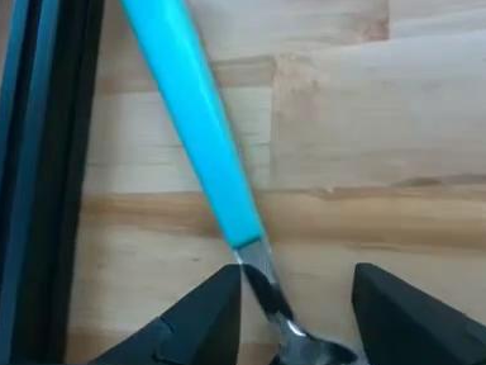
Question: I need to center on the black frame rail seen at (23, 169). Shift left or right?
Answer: Left.

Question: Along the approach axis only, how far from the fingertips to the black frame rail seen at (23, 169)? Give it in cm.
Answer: 1.5 centimeters.

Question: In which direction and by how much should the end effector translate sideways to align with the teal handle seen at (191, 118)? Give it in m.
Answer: 0.027 meters to the left.

